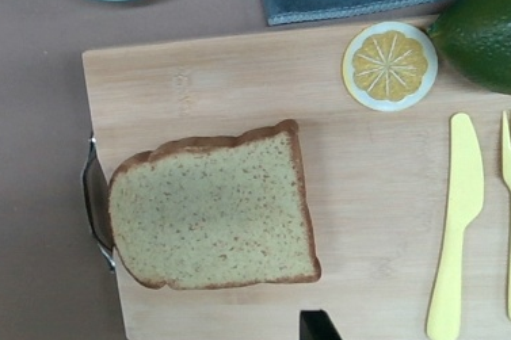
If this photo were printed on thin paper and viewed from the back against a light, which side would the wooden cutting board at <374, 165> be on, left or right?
left
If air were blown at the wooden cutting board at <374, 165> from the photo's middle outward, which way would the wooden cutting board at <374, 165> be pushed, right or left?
right
